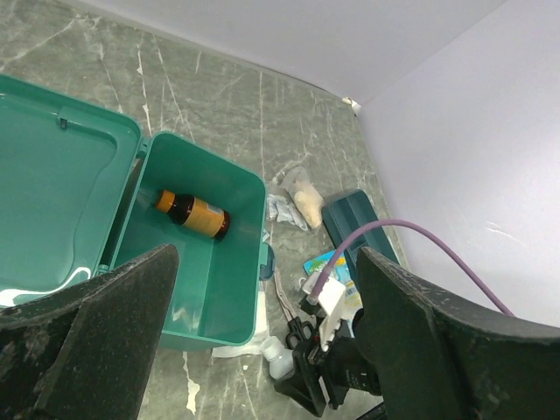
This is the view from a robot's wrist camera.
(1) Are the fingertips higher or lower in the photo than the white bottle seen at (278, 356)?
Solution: higher
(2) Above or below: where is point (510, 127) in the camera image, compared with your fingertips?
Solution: above
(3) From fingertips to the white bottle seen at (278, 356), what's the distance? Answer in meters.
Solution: 0.386 meters
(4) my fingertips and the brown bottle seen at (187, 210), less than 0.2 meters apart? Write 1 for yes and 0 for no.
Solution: 0
